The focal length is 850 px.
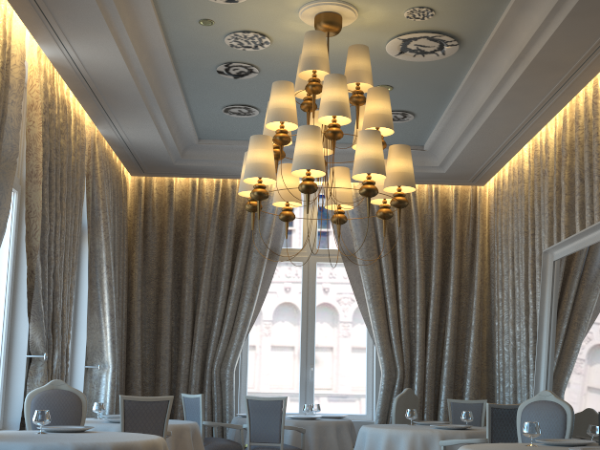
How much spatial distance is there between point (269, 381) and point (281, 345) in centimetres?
81

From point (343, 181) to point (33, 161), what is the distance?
2.78 meters

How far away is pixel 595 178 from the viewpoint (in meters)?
7.83

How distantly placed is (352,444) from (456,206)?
12.4ft

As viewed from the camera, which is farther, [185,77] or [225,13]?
[185,77]

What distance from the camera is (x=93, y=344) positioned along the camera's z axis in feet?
33.5

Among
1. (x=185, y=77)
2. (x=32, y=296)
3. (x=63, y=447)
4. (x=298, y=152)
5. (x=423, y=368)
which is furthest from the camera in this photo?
(x=423, y=368)

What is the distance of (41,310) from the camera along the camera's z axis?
306 inches

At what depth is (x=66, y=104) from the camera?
8.52m

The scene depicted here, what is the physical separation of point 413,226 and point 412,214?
0.18 meters

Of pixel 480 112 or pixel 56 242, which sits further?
pixel 480 112

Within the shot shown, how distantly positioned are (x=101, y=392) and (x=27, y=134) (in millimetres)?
3833

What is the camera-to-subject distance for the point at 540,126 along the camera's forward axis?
9.22m

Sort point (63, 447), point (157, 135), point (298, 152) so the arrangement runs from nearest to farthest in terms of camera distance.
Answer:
point (63, 447)
point (298, 152)
point (157, 135)

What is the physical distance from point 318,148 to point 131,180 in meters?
6.32

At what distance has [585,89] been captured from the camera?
8.25m

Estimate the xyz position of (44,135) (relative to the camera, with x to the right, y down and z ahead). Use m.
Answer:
(-2.36, -0.83, 7.86)

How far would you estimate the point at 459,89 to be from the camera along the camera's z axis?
8823 millimetres

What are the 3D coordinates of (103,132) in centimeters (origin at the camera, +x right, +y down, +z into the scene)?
(-226, -107, 982)

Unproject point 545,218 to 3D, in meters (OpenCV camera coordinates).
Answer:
(2.69, -0.07, 9.29)

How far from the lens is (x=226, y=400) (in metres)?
11.1

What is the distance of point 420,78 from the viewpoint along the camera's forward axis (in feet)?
28.3

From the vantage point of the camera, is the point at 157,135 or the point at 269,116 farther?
the point at 157,135
